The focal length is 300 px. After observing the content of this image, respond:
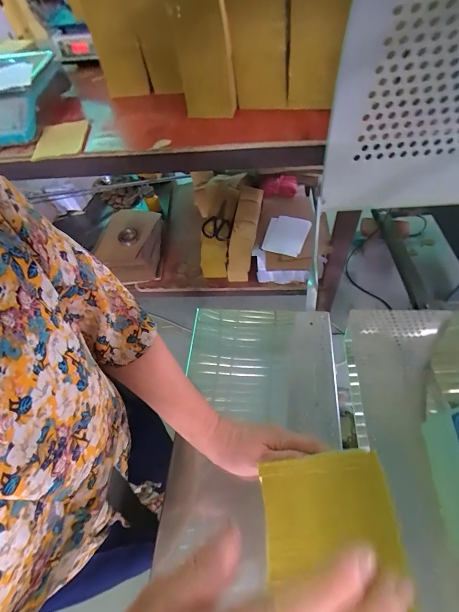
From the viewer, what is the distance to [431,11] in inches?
14.93

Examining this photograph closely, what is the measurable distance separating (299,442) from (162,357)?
18.7 cm

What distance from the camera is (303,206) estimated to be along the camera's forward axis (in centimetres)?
101.6

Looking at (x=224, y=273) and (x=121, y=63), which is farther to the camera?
(x=224, y=273)

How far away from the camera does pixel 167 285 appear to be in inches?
44.17

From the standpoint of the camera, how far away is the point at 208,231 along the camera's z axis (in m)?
0.95

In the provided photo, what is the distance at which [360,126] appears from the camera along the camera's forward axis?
0.51 meters

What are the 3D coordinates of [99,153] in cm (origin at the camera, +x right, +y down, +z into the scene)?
(-29.9, -35.2, 69.9)

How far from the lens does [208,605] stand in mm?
136

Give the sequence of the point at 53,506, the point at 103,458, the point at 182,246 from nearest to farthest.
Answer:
the point at 53,506 < the point at 103,458 < the point at 182,246

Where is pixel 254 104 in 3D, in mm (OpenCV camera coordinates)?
(65, -524, 781)

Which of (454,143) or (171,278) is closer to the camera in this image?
(454,143)

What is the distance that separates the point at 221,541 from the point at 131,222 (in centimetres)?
110.0

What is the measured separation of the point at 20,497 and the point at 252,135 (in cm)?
72.2

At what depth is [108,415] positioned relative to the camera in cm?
28.6

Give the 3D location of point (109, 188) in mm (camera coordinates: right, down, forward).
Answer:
(-548, -536, 1382)

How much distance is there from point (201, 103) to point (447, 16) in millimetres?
483

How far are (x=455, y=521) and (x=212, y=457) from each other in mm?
693

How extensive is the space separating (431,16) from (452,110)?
0.15m

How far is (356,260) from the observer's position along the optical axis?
165.1 centimetres

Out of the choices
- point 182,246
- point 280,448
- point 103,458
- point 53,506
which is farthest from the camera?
point 182,246

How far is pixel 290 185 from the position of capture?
41.75 inches

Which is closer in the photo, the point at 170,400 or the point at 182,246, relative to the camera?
the point at 170,400
